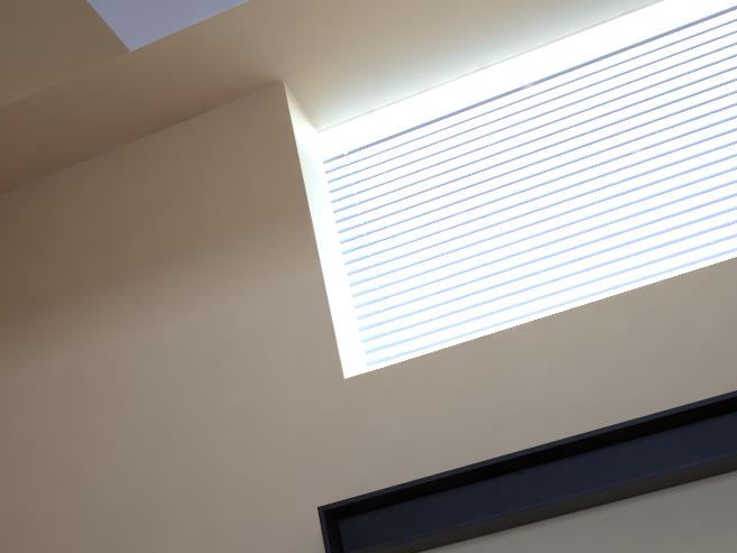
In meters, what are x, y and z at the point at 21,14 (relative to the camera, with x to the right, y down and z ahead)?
(-0.96, -0.73, 2.73)

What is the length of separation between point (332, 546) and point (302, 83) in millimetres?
2351

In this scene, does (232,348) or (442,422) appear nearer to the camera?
(442,422)

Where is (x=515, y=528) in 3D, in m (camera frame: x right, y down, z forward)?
(0.54, 0.93, 3.68)

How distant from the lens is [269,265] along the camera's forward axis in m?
4.49

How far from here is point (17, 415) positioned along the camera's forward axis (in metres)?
4.59

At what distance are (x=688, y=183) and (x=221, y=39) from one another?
7.11 ft

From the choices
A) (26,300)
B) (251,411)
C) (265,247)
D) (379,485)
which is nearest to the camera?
(379,485)

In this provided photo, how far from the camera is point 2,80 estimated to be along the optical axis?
2929 mm

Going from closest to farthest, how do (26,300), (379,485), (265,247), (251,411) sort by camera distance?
1. (379,485)
2. (251,411)
3. (265,247)
4. (26,300)

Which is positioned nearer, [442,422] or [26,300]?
[442,422]

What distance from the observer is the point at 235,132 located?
488cm

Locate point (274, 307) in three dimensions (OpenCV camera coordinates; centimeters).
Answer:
(-42, 14, 440)

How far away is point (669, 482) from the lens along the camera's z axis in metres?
3.51

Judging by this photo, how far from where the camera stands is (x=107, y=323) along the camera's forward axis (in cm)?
465

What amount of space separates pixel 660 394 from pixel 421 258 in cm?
136

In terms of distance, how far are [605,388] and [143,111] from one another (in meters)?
2.59

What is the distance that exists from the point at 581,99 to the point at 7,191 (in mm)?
2967

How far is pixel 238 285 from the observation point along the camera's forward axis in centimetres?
450

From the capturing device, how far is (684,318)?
3.82 metres

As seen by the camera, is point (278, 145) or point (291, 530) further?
point (278, 145)

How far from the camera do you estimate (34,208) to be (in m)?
5.10

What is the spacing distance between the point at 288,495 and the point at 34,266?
1907 millimetres
